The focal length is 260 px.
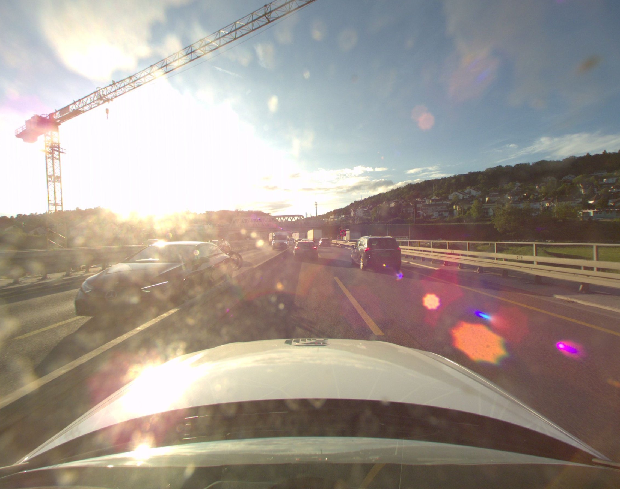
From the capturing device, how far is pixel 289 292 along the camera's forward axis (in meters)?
7.72

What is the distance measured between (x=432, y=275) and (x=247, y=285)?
7.48 metres

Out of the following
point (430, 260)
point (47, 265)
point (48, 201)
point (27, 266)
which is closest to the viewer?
point (27, 266)

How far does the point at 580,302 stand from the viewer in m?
6.28

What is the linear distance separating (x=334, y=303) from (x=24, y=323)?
6.13m

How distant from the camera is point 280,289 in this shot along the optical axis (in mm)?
8034

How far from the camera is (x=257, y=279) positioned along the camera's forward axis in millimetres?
9119

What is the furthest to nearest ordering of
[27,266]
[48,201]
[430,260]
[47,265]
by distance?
1. [48,201]
2. [430,260]
3. [47,265]
4. [27,266]

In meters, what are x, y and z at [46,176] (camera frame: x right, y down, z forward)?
(-51.44, -13.03, 49.82)

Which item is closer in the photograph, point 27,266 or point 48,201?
point 27,266

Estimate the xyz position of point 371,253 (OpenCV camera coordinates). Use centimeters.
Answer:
(267, 39, 1159)

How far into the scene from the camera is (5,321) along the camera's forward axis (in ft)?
16.3

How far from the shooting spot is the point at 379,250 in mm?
11572

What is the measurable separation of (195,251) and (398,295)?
22.2ft

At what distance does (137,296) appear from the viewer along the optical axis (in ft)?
15.8

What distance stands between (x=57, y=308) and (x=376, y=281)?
892cm

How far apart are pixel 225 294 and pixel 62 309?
3635 millimetres

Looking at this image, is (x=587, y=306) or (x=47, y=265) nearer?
(x=587, y=306)

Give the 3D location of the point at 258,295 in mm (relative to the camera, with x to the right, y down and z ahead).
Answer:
(-1427, 1375, 7283)

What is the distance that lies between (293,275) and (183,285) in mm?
5658

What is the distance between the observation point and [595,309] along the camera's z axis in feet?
18.6

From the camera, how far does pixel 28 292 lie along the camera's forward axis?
7.94 meters

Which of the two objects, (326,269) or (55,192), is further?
(55,192)
